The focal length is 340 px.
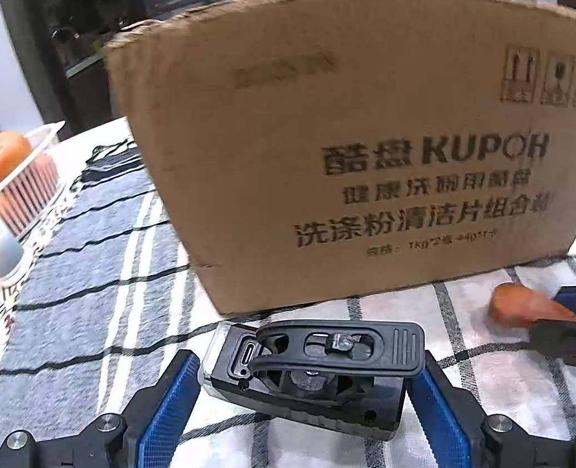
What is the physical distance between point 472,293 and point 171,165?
0.540ft

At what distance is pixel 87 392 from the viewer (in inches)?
6.38

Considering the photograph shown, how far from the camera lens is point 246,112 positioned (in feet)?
0.36

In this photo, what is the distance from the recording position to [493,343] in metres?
0.14

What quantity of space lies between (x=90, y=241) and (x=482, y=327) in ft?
1.01

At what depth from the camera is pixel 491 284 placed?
0.562 feet

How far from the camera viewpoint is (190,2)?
2.71 meters

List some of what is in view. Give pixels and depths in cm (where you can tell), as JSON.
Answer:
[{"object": "white basket", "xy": [0, 199]}, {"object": "cardboard box", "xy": [362, 144], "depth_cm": 11.9}]

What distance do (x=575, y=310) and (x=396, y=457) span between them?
11.0cm

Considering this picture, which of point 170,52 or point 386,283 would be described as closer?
point 170,52

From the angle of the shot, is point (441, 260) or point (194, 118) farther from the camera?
point (441, 260)

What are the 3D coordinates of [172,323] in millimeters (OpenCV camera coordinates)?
(-70, 52, 191)

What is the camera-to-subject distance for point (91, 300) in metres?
0.22

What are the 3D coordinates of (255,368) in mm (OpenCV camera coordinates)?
(-9, 38, 92)

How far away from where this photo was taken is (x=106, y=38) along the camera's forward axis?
8.099ft

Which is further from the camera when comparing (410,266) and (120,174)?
(120,174)

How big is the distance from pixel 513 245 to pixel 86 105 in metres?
2.01

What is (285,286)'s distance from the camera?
17.0 centimetres
